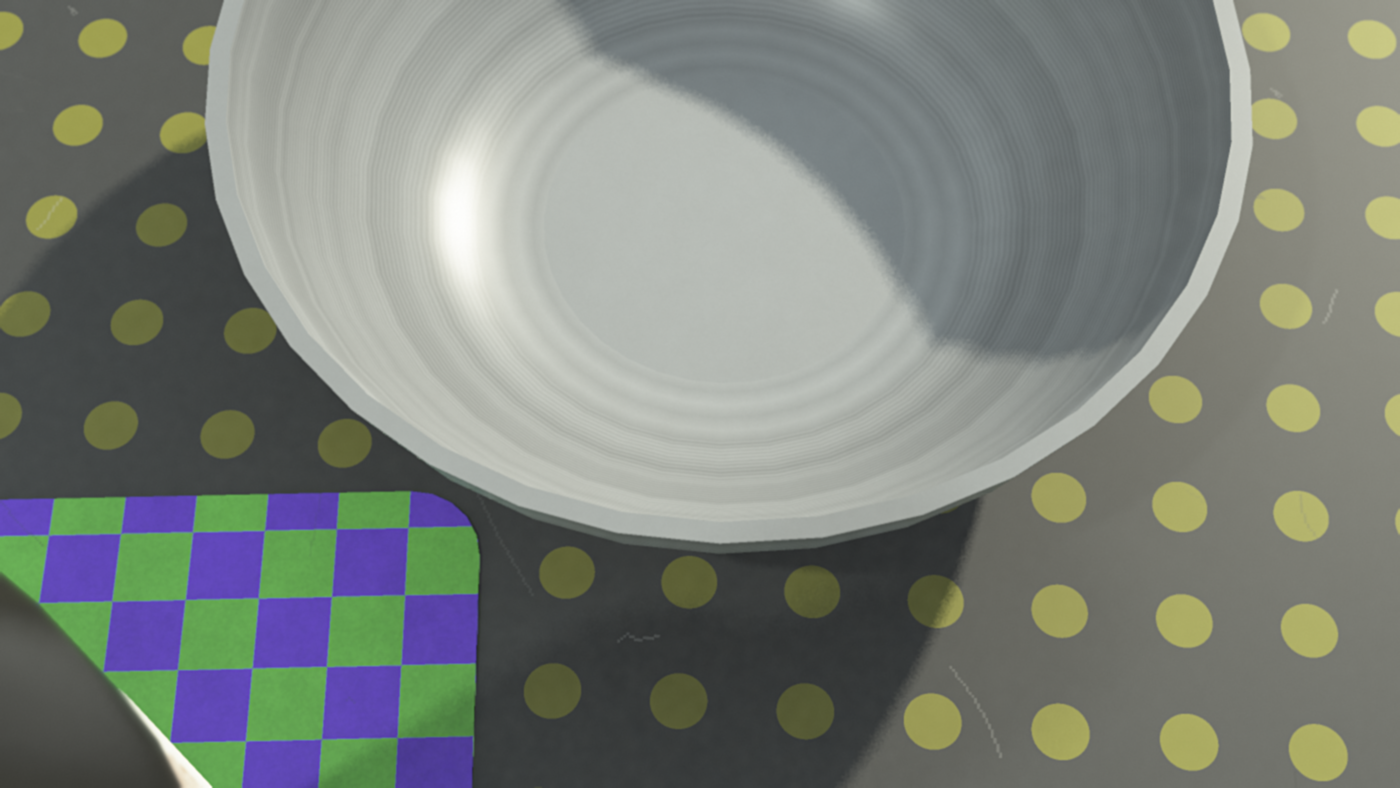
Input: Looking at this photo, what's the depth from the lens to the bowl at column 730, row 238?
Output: 12.2 inches
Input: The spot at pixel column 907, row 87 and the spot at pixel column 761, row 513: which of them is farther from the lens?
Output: The spot at pixel column 907, row 87
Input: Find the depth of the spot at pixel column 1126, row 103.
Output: 11.6 inches
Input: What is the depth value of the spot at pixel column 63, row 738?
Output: 5.0 inches
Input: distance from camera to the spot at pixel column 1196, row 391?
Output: 11.8 inches
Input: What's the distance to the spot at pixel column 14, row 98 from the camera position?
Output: 12.9 inches
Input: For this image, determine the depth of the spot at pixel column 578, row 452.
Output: 11.1 inches
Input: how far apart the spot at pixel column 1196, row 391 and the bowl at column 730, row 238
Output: 3.2 inches
